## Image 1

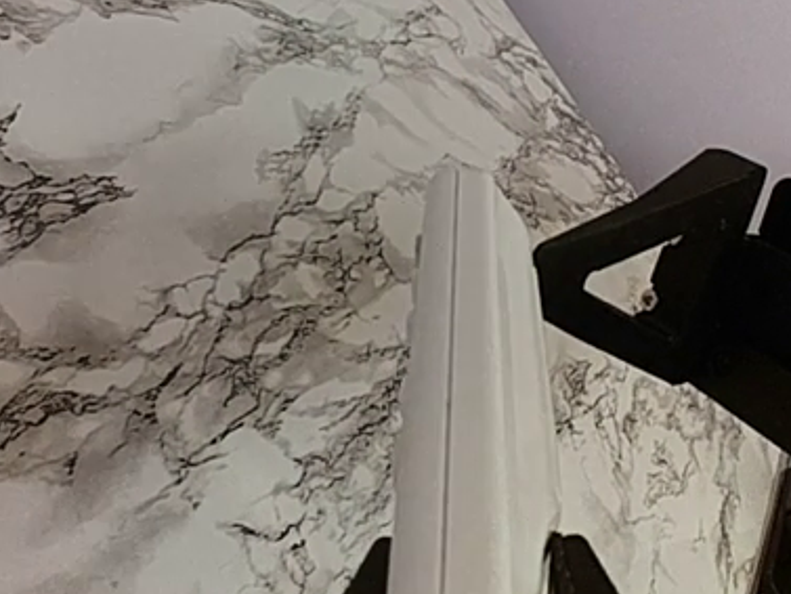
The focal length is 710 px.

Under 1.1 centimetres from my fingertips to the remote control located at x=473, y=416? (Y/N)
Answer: N
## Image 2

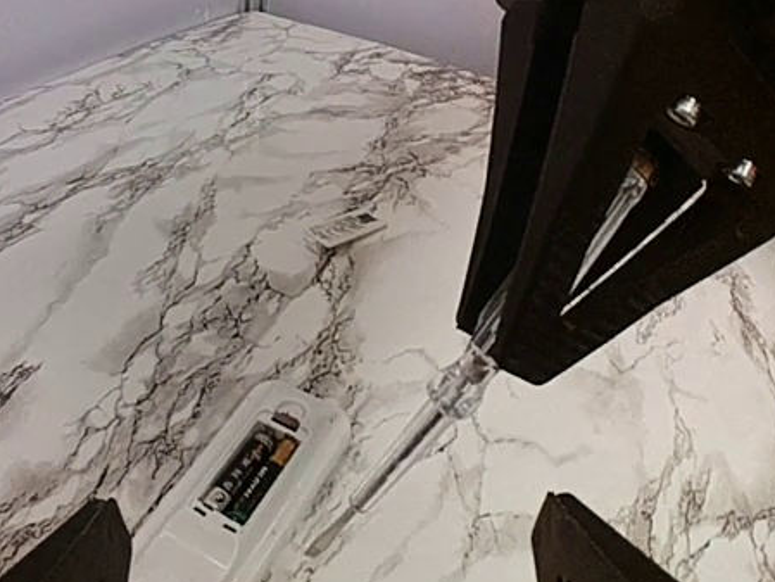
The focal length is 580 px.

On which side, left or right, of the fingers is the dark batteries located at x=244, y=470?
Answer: Left
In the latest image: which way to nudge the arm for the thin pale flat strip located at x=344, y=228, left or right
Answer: Right
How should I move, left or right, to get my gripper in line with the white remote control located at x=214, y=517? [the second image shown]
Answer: Left
